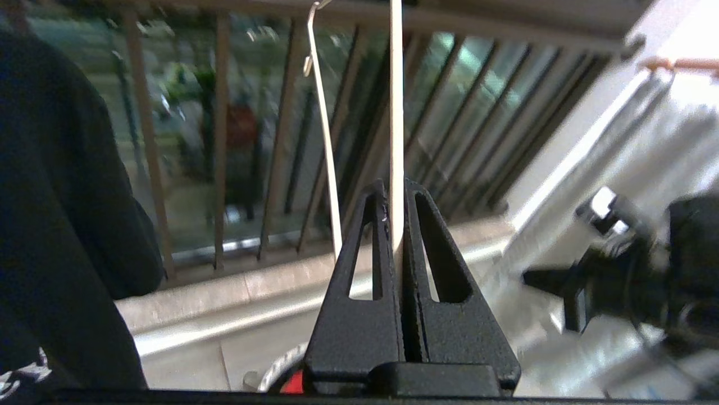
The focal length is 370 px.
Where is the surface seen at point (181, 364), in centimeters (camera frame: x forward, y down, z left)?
(118.3, 51.3, 57.8)

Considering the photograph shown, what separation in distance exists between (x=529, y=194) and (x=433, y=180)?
520 mm

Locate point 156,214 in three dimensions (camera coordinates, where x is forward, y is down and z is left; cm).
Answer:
(87.6, 1.8, 48.6)

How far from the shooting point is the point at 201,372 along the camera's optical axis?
1.212m

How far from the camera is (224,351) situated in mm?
1245

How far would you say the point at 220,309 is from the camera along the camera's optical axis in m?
1.109

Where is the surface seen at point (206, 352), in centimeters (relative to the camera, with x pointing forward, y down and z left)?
(120.4, 48.0, 50.3)

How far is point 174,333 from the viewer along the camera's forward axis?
1.027 meters

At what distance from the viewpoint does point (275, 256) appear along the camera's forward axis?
3.962 feet

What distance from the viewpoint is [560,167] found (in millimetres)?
1431

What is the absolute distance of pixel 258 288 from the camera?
1194 millimetres

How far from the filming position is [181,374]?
3.903ft

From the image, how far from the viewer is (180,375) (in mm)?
1187
